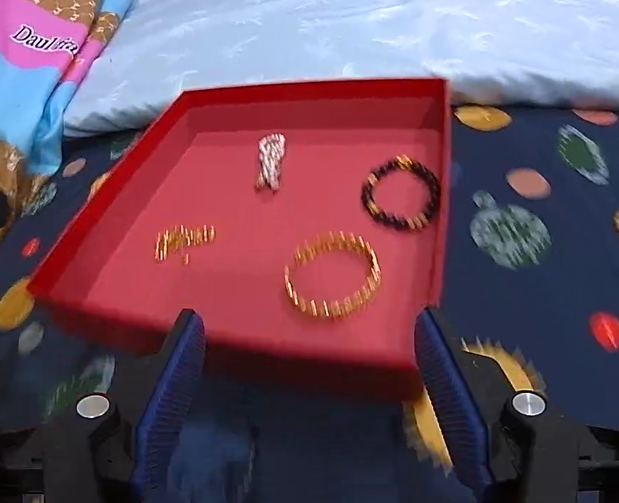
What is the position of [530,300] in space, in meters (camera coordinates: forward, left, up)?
(0.230, -0.124, -0.030)

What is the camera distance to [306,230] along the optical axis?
0.302 meters

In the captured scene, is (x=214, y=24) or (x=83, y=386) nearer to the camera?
(x=83, y=386)

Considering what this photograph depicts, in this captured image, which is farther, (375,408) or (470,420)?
(375,408)

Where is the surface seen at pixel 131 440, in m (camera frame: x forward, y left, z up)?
(0.072, 0.032, -0.035)

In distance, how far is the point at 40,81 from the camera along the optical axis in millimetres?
441

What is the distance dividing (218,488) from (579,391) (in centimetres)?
18.4

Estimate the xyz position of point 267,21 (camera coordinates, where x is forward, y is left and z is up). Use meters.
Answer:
(0.505, 0.053, 0.287)

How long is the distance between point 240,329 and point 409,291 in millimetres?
100

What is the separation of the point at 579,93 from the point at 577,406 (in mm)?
281

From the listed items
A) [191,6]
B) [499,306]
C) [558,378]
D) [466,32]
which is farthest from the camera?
[191,6]

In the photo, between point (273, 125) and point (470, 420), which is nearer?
point (470, 420)

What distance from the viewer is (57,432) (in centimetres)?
6.7

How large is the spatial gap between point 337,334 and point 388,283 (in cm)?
4.3

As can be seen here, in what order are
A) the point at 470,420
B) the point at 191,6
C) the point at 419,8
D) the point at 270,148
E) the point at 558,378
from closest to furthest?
the point at 470,420 → the point at 558,378 → the point at 270,148 → the point at 419,8 → the point at 191,6

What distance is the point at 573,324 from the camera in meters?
0.213

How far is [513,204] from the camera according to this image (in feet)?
0.919

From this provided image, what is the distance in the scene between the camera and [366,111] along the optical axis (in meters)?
0.353

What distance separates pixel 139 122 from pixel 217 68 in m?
0.100

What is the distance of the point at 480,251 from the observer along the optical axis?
26.0 centimetres

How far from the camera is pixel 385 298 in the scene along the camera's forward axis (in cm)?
25.2

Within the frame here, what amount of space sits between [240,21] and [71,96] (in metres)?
0.239

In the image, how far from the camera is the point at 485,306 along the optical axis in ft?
0.768
